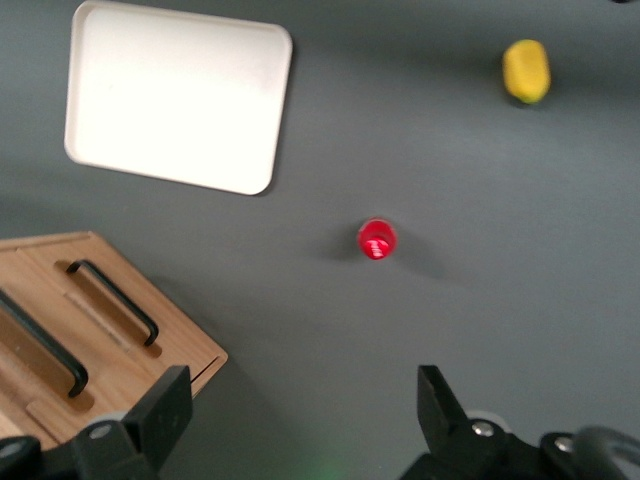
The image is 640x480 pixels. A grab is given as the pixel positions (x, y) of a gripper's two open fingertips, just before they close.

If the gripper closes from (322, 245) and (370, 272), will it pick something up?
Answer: No

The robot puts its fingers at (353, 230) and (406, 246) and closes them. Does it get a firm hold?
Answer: Yes

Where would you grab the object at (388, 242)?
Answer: [[353, 241], [402, 241]]

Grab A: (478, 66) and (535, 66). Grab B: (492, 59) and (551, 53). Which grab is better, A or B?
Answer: B

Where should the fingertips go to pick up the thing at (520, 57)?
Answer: [[490, 67], [554, 56]]

